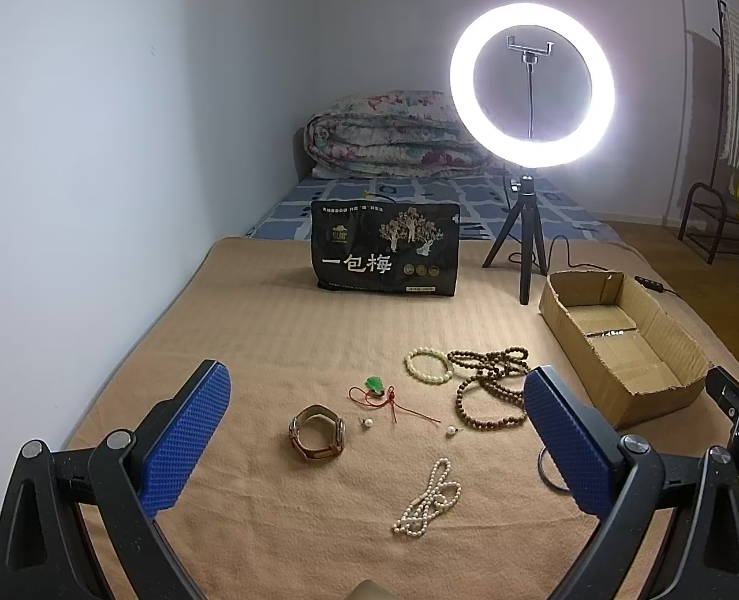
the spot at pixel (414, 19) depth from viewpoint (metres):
1.244
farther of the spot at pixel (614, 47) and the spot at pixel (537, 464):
spot at pixel (614, 47)
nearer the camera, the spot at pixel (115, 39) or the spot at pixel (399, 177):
spot at pixel (115, 39)
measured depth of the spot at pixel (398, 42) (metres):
1.317
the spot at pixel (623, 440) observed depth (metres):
0.065
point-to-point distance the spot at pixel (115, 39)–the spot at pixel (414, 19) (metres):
1.435
